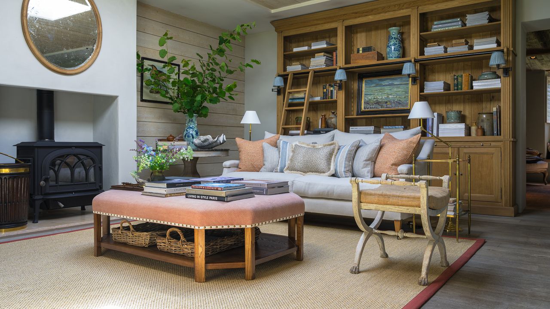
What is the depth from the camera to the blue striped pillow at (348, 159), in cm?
387.3
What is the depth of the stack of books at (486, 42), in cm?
466.0
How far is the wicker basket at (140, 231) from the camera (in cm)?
260.5
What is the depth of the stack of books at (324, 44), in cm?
580.5
